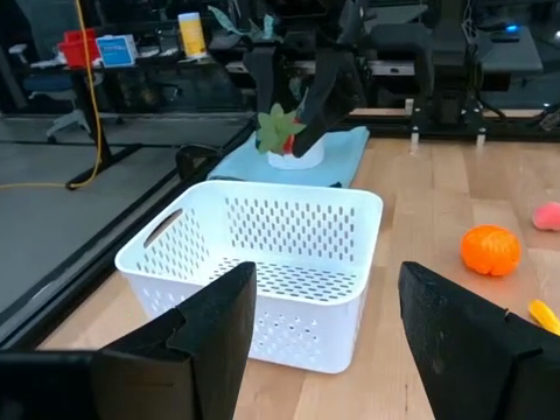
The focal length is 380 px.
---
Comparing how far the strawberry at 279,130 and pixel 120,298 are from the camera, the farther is pixel 120,298.
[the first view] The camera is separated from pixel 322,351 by 0.265 meters.
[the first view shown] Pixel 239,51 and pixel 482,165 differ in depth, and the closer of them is pixel 239,51.
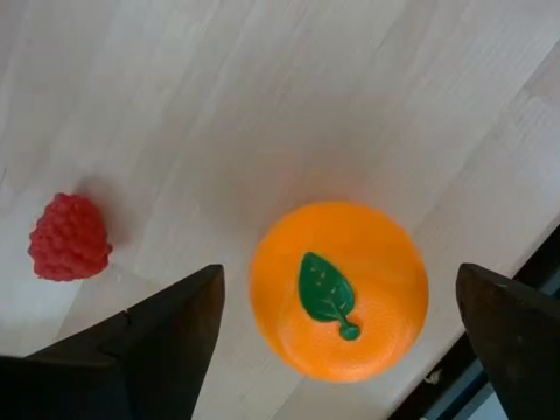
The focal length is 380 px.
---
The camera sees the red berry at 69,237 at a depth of 0.114 meters.
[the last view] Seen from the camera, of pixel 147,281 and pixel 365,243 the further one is pixel 147,281.
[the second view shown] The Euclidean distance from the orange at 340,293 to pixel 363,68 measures 0.065 meters.
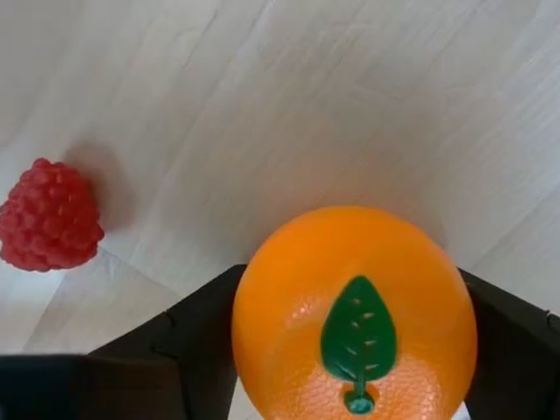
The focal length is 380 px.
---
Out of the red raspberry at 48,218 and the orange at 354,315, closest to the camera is the orange.
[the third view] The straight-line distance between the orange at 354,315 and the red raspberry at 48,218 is 0.072 meters.
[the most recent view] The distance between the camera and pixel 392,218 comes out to 0.080 meters.
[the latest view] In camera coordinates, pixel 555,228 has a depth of 0.089 meters.
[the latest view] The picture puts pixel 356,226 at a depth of 0.077 meters.
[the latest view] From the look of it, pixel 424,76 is 0.079 meters from the camera.
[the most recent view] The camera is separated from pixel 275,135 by 0.085 meters.
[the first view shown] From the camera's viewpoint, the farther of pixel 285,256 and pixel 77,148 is pixel 77,148.
